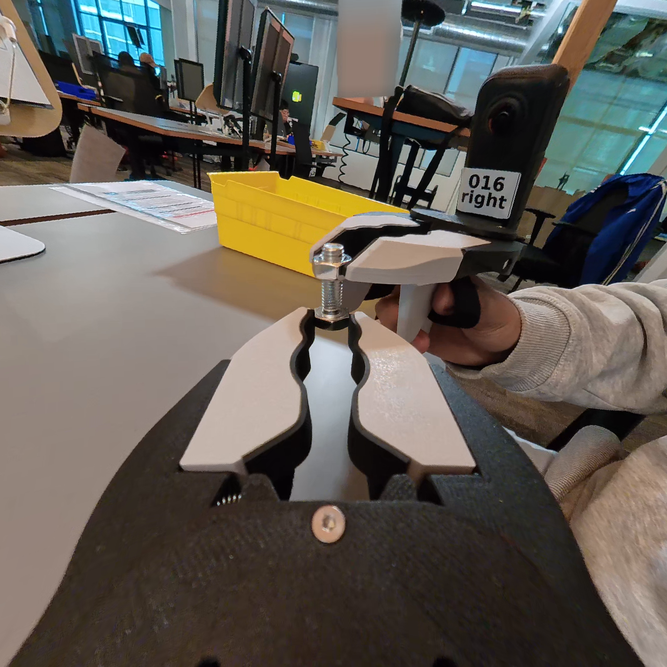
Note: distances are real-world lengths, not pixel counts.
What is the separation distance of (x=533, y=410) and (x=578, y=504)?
1490 millimetres

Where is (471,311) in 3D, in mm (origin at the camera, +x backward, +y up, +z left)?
(-160, 13, -79)

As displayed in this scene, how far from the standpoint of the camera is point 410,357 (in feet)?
0.31

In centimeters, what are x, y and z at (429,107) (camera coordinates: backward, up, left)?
(-137.2, 110.8, -46.9)

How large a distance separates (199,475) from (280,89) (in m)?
1.59

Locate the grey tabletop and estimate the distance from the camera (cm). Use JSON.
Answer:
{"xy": [108, 306], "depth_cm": 27.8}

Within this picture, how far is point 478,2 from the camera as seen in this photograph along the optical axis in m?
3.82

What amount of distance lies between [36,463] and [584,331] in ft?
1.36

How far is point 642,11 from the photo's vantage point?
2.56m

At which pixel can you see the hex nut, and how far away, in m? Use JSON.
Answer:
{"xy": [330, 266], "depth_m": 0.113}

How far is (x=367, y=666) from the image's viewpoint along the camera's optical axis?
1.43 inches

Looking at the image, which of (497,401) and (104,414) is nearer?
(104,414)

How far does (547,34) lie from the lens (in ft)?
11.12

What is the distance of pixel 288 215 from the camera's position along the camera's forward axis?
385 mm

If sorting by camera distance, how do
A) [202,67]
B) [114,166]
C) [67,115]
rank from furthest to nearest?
[67,115] > [202,67] > [114,166]

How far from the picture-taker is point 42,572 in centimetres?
12.3

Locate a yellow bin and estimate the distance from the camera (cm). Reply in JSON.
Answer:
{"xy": [274, 220], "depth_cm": 39.8}

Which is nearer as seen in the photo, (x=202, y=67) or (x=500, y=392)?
(x=500, y=392)

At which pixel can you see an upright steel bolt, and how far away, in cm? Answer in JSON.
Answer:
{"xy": [330, 296], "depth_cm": 12.4}

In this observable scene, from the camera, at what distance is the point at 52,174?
2.87 m

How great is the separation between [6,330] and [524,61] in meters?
6.51
